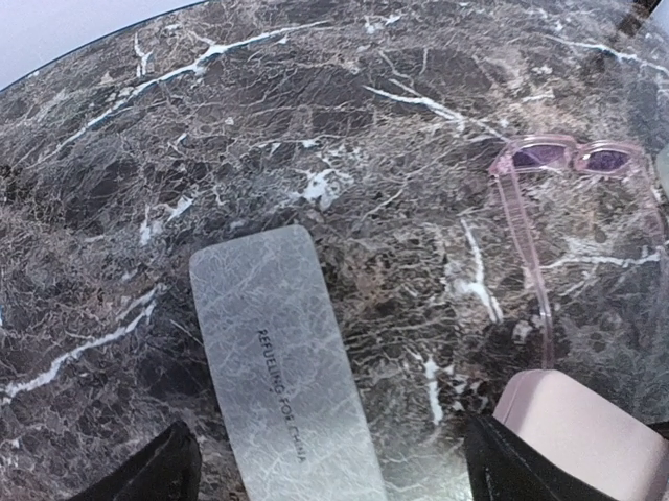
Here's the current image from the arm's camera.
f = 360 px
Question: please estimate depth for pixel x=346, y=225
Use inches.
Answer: About 8.6 inches from the camera.

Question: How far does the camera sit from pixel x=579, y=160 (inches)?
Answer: It's 9.6 inches away.

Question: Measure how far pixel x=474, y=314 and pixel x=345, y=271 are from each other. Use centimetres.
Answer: Roughly 8.4 centimetres in a straight line.

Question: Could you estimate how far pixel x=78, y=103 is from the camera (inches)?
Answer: Depth: 9.8 inches.

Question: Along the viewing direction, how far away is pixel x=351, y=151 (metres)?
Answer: I'd estimate 0.235 metres.

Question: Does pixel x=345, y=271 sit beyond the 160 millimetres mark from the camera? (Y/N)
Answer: Y

